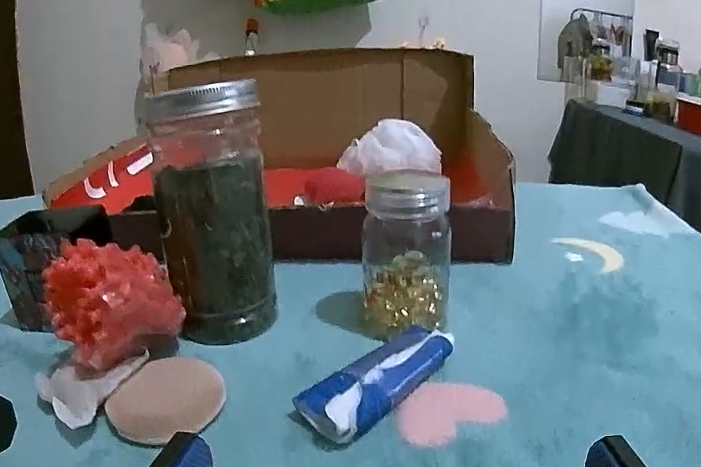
the soft blue-and-white roll at (344, 404) width ... 24 mm
lens-to-soft blue-and-white roll at (344, 404) distance ... 177 mm
